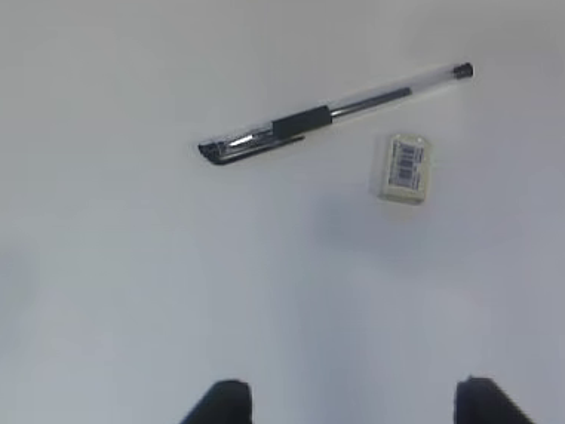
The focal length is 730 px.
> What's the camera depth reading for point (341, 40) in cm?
39.1 cm
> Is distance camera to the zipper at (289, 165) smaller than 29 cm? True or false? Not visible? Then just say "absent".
absent
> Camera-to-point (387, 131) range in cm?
37.9 cm
